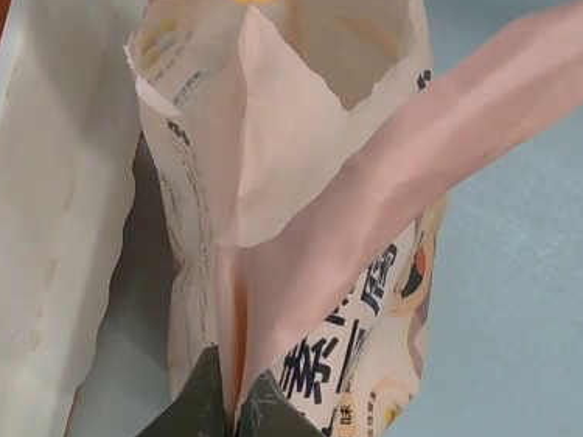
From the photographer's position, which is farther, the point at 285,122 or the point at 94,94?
the point at 94,94

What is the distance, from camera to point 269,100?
0.484 ft

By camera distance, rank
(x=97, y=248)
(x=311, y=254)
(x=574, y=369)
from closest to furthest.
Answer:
(x=311, y=254) → (x=97, y=248) → (x=574, y=369)

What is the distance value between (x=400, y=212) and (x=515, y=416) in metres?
0.313

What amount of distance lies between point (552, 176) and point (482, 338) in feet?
0.360

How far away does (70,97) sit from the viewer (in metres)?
0.297

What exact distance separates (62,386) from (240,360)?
21.3 cm

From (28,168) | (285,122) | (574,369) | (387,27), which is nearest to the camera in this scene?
(285,122)

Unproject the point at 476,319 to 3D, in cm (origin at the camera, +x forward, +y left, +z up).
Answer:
(37.8, -11.3, -6.3)

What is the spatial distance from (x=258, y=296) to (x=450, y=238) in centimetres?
30.7

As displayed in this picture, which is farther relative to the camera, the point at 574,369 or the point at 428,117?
the point at 574,369

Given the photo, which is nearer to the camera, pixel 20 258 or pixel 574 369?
pixel 20 258

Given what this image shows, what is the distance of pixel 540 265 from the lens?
1.255ft

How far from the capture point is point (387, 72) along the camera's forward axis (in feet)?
0.630

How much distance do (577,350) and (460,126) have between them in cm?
31.9

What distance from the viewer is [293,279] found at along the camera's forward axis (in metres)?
0.097

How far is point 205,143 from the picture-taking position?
142 mm

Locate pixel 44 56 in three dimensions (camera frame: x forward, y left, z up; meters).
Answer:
(0.276, 0.113, 0.073)

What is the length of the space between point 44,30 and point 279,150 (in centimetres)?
17.9

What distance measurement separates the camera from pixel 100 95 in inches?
12.30

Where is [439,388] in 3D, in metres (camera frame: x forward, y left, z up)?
(0.371, -0.090, -0.104)

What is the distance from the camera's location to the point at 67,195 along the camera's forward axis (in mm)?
302

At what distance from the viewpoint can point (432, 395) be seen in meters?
0.370
